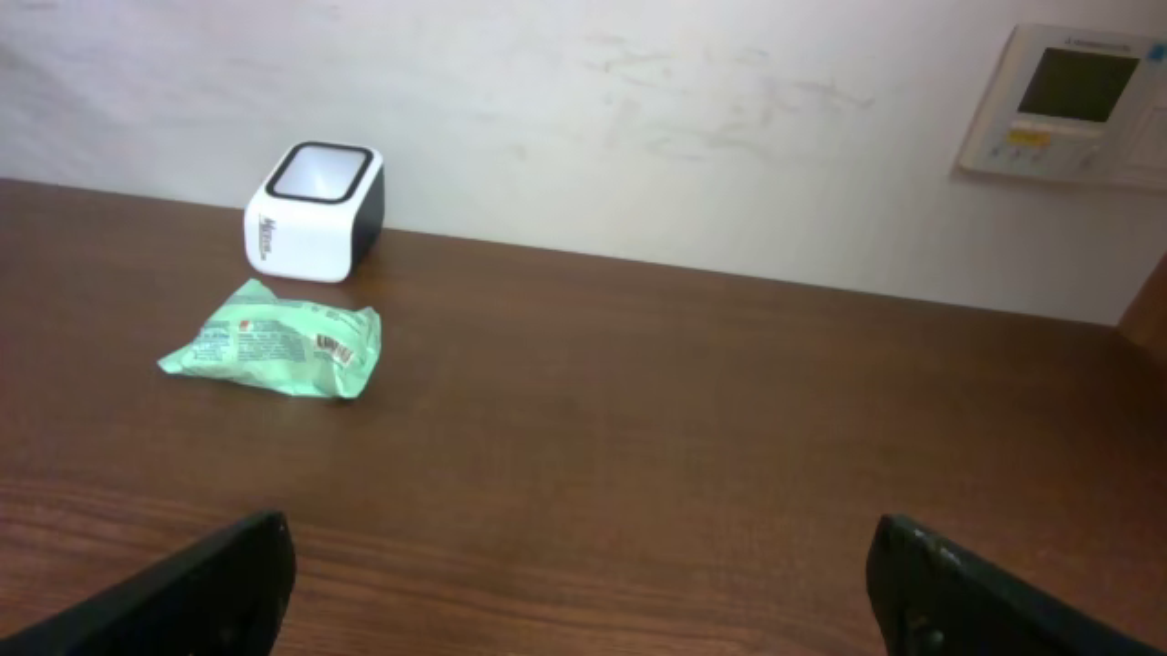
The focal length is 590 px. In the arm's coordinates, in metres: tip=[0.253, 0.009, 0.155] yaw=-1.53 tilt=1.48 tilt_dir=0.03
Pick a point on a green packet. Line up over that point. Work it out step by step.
Green packet: at (294, 347)
Where the gripper would land: below the picture
Gap right in the picture ≈ -0.159 m
Gap up in the picture ≈ 0.236 m
Picture right, in the arm's axes = (cos(yaw), sin(yaw)) = (cos(-1.53), sin(-1.53)) = (0.041, -0.999)
Picture up, in the arm's axes = (-sin(yaw), cos(yaw)) = (0.999, 0.041)
Move = gap right × picture right + gap up × picture up = -0.159 × (0.041, -0.999) + 0.236 × (0.999, 0.041) = (0.229, 0.169) m
Target = tip + move = (0.253, 0.009) + (0.229, 0.169) = (0.482, 0.178) m
Distance to move = √(0.229² + 0.169²) = 0.285 m
Already lined up (within 0.02 m)? 0.285 ≥ 0.02, so no
